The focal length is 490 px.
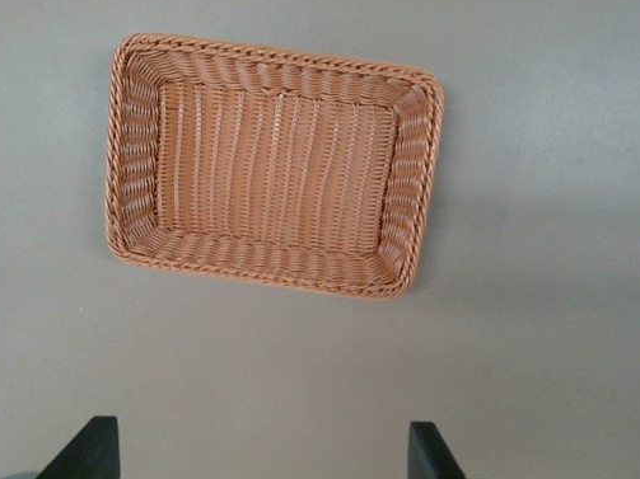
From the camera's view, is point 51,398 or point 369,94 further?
point 51,398

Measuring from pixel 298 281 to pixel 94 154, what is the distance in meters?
0.28

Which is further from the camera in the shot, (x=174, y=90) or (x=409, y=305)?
(x=409, y=305)

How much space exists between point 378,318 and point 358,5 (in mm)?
351

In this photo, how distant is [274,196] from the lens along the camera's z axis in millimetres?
572

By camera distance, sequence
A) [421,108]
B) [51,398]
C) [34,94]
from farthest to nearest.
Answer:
[51,398] → [34,94] → [421,108]

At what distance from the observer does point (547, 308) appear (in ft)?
1.95

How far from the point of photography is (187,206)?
0.58 meters

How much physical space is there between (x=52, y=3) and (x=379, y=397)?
591 mm

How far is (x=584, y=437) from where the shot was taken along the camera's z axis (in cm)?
62.2

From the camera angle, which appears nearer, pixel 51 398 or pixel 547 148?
pixel 547 148

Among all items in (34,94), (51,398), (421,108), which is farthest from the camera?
(51,398)

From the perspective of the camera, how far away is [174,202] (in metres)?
0.57

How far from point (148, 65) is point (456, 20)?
33.0cm

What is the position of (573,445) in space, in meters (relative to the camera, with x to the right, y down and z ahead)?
(0.320, 0.261, 0.624)

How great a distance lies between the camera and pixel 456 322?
1.957 ft

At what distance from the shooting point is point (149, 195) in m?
0.57

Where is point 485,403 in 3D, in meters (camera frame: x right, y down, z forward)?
(0.206, 0.205, 0.614)

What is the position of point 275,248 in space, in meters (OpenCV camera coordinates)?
(-0.053, 0.011, 0.577)

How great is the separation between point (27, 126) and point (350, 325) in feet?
1.46

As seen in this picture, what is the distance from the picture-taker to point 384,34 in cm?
54.3

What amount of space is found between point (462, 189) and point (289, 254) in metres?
0.21

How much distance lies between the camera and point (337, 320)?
595 mm
